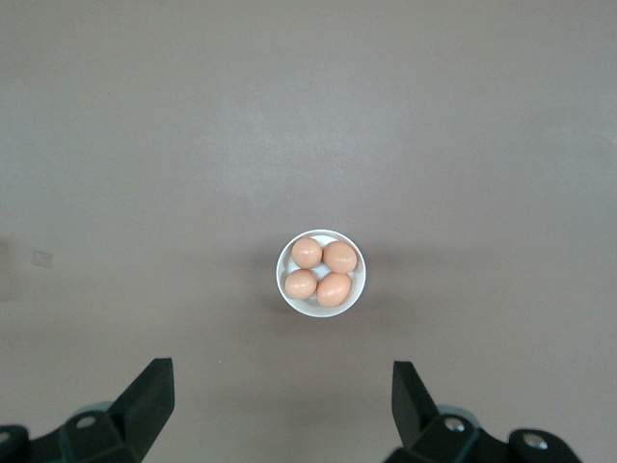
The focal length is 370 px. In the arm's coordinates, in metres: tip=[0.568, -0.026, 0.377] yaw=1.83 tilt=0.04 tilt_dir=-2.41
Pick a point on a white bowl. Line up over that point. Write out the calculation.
White bowl: at (309, 308)
Spot straight below the gripper: (304, 258)
Gap right in the picture ≈ 0.006 m
Gap up in the picture ≈ -0.071 m
Picture right, in the arm's axes = (cos(yaw), sin(yaw)) = (cos(1.83), sin(1.83)) = (-0.256, 0.967)
Picture up, in the arm's axes = (-sin(yaw), cos(yaw)) = (-0.967, -0.256)
Move = gap right × picture right + gap up × picture up = 0.006 × (-0.256, 0.967) + (-0.071) × (-0.967, -0.256) = (0.067, 0.024) m
Goal = tip + move = (0.568, -0.026) + (0.067, 0.024) = (0.635, -0.002) m
Distance to move = √(0.067² + 0.024²) = 0.071 m
Lined up before the move (within 0.02 m)? 0.071 ≥ 0.02, so no
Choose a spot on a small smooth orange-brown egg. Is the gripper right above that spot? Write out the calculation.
Small smooth orange-brown egg: at (335, 286)
Spot straight below the gripper: (304, 258)
Gap right in the picture ≈ 0.040 m
Gap up in the picture ≈ -0.041 m
Picture right, in the arm's axes = (cos(yaw), sin(yaw)) = (cos(1.83), sin(1.83)) = (-0.256, 0.967)
Picture up, in the arm's axes = (-sin(yaw), cos(yaw)) = (-0.967, -0.256)
Move = gap right × picture right + gap up × picture up = 0.040 × (-0.256, 0.967) + (-0.041) × (-0.967, -0.256) = (0.029, 0.049) m
Goal = tip + move = (0.568, -0.026) + (0.029, 0.049) = (0.597, 0.023) m
Distance to move = √(0.029² + 0.049²) = 0.057 m
Lined up (within 0.02 m)? 0.057 ≥ 0.02, so no
